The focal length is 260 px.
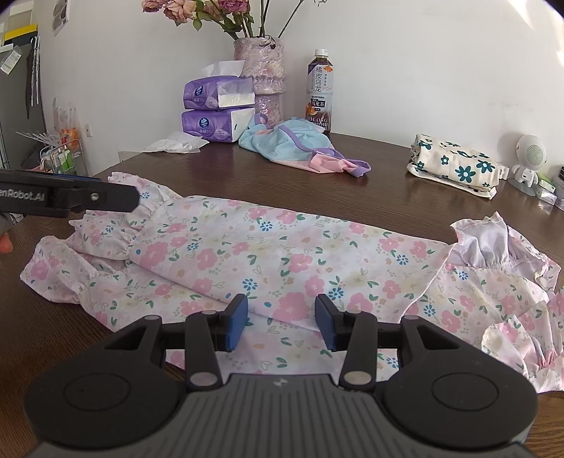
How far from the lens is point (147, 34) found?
0.703 m

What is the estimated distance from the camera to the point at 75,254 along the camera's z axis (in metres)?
0.178

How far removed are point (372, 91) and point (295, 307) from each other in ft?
1.908

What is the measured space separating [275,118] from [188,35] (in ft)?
1.610

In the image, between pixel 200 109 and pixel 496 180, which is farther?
pixel 200 109

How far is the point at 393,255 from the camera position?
194 millimetres

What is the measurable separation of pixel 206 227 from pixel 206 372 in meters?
0.184

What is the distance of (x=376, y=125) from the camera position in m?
0.579

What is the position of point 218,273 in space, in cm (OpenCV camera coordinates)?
(-4.7, 2.6, 18.9)

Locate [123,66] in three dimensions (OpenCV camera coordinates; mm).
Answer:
(-715, -774, 835)

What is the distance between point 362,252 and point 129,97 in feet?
4.008

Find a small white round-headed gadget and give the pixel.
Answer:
(529, 159)

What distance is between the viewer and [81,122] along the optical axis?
1.194 meters

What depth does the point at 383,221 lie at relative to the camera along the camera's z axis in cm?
26.8

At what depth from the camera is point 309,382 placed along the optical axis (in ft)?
0.180

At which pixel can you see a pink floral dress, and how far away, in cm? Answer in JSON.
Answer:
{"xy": [282, 257], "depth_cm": 19.6}

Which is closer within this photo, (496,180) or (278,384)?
(278,384)

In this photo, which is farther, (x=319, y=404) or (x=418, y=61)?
(x=418, y=61)

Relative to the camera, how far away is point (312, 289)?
0.177 metres
